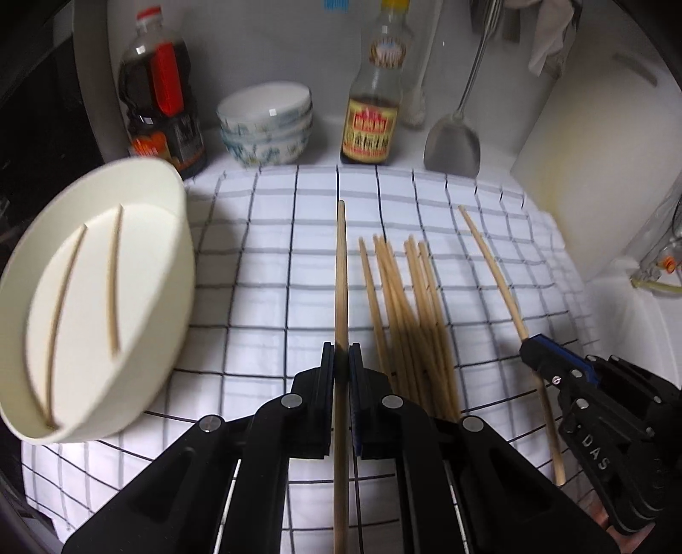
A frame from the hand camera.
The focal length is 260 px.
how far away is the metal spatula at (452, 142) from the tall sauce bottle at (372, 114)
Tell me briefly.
Somewhere around 12.0 centimeters.

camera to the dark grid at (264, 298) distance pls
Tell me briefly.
Approximately 21.3 centimeters.

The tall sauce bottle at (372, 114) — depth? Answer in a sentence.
Its depth is about 25.6 centimeters.

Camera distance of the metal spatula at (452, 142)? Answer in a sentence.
The camera is 29.2 centimeters from the metal spatula at (452, 142).

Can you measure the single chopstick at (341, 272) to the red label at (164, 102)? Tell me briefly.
Straight line: 29.3 centimeters.

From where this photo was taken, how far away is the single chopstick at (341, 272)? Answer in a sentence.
The depth is 15.7 centimeters.

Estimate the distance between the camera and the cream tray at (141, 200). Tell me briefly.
Roughly 22.4 centimeters.

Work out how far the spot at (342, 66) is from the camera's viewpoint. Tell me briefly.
27.0 centimeters from the camera.

